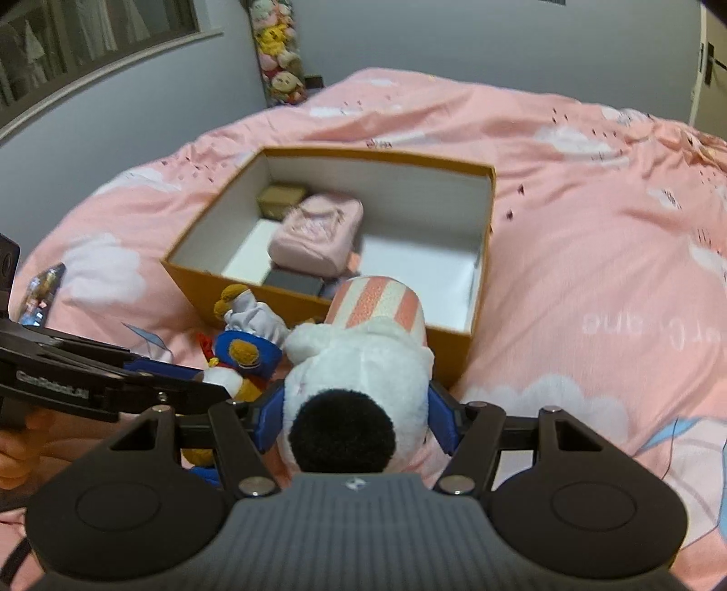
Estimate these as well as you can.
(1) The pink pouch at [318, 237] is how far from the camera? Answer in cm.
Solution: 37.3
(2) I'd like to know the distance between the small tan carton at [280, 198] and the pink pouch at [318, 237]. Answer in cm.
Solution: 10.2
(3) Depth estimate for the white plush at [359, 364], please. Answer in cm.
Solution: 12.3
(4) From where this photo was taken, how far away is the small tan carton at [280, 198]? Answer in cm.
Solution: 42.6
(5) Assess if point [503, 113] is at a larger distance from the camera than point [109, 359].
Solution: Yes
